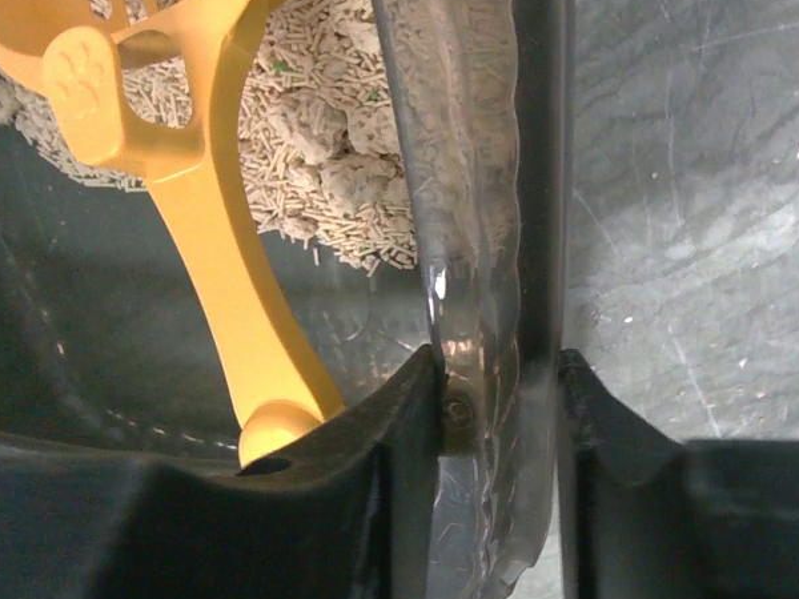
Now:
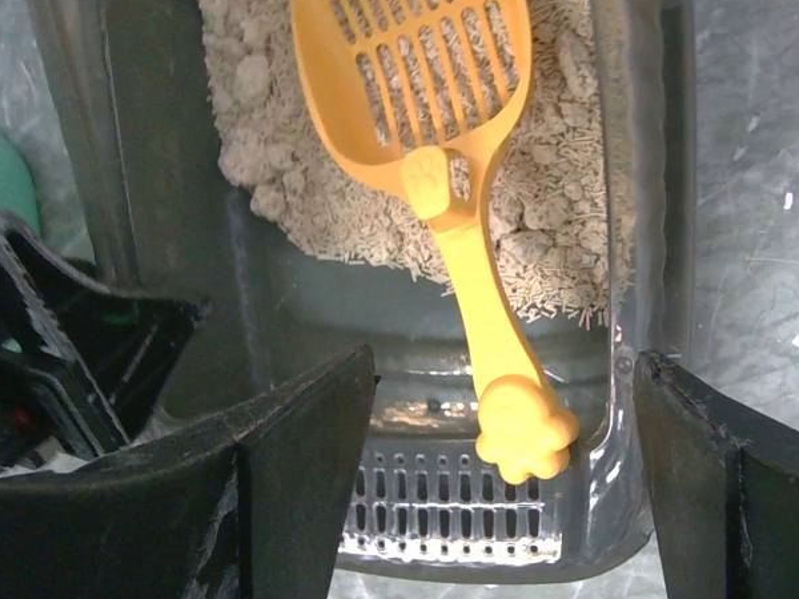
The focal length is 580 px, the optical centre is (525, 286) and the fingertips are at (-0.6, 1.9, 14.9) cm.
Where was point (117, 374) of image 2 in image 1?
out of view
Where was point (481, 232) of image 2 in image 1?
[215, 182]
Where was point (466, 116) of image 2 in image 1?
out of view
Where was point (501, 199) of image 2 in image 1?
[311, 107]
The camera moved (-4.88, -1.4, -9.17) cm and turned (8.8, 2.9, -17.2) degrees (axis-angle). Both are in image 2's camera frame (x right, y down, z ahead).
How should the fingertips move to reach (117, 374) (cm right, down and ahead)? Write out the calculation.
Same point in image 1: out of view, so can't triangulate
Depth by eye: about 21.9 cm
Right of the camera: about -15.6 cm
Down from the camera: about 3.4 cm
From the fingertips = (right, down, depth) - fingertips = (-15.6, 3.4, 21.9) - (-0.6, 1.9, 14.9) = (-15.0, 1.5, 7.0) cm
Between the fingers? no
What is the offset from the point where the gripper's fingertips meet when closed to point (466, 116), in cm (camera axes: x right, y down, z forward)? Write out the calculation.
Same point in image 1: out of view, so can't triangulate
Depth by eye: about 26.3 cm
Right of the camera = (x - centre x) * depth / focal length = (466 - 525) * 26.3 / 580 = -2.7 cm
Down from the camera = (y - centre y) * depth / focal length = (116 - 286) * 26.3 / 580 = -7.7 cm
From the fingertips = (right, down, depth) - fingertips = (-2.7, -7.7, 26.3) - (-0.6, 1.9, 14.9) = (-2.1, -9.6, 11.4) cm
Between the fingers? no
